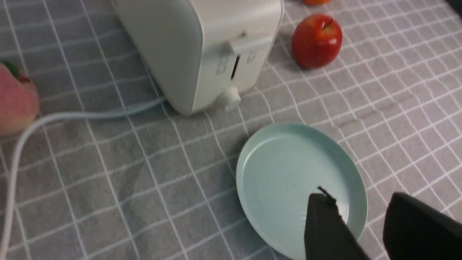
Input: In this image, which is closer: the toaster or the plate?
Output: The toaster
Input: Depth of the apple at (x=316, y=38) from the viewer?
Output: Approximately 500 mm
Input: how wide the apple at (x=316, y=38) is?
Output: Approximately 76 mm
